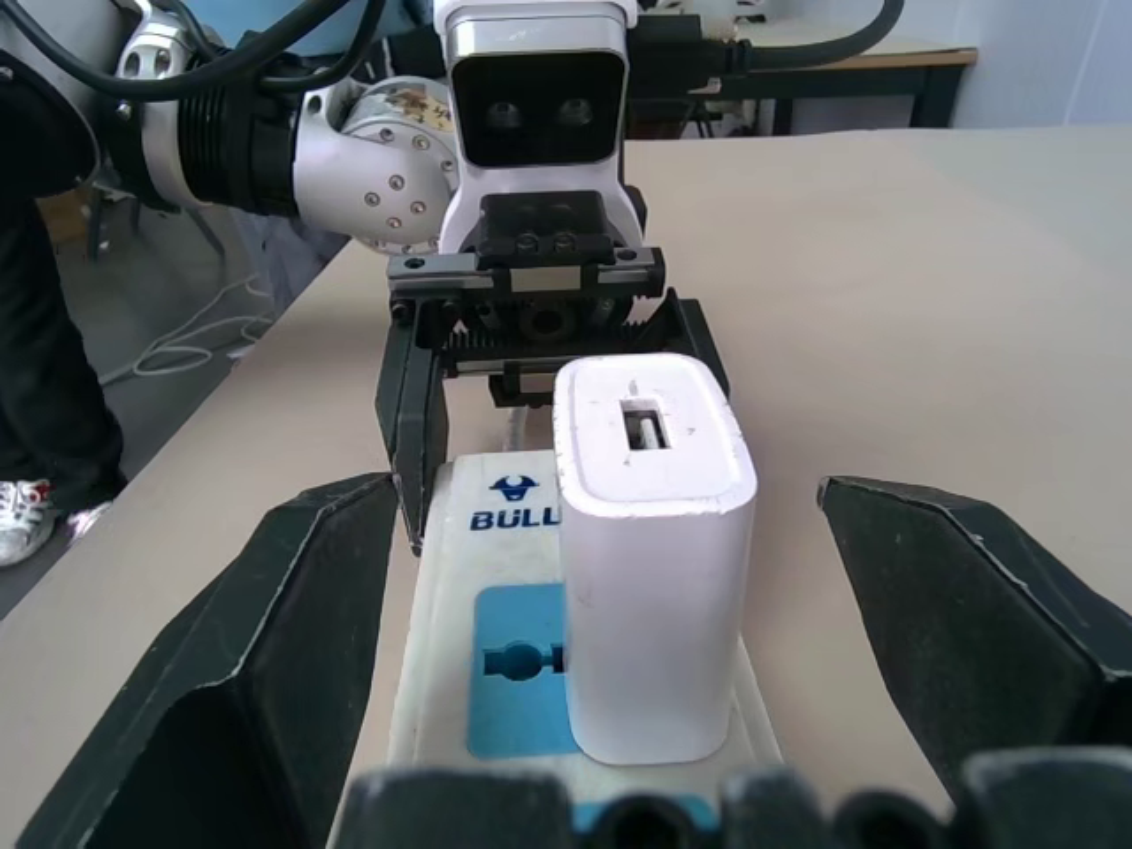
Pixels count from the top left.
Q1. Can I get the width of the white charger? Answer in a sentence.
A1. I'd put it at 1.0in.

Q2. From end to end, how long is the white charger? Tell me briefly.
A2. Estimated 2.5in.

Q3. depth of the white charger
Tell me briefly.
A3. Somewhere near 3.7in.

